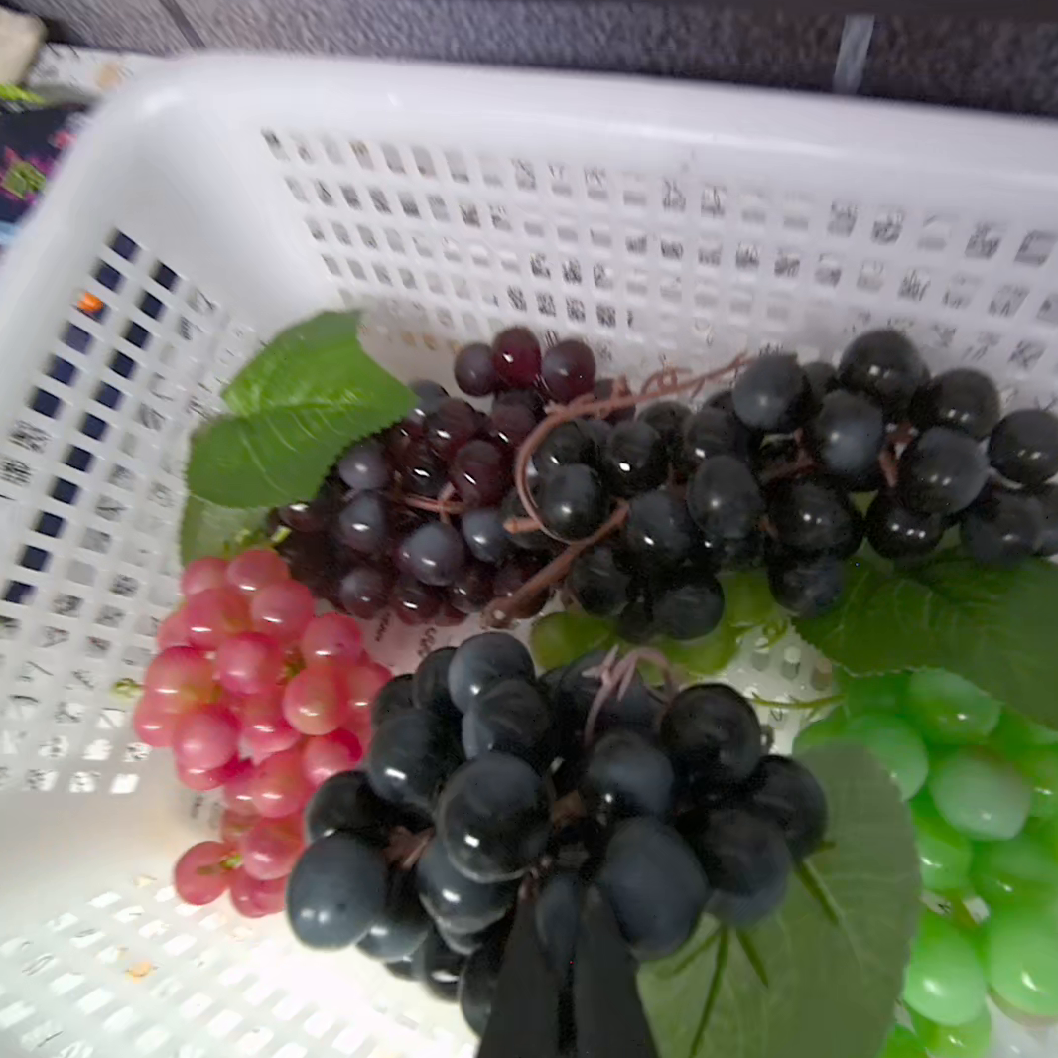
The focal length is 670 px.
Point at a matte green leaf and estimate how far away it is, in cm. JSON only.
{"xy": [311, 395], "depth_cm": 21.3}
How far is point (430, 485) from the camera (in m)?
0.22
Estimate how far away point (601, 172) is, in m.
0.18
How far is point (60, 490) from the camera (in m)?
0.20
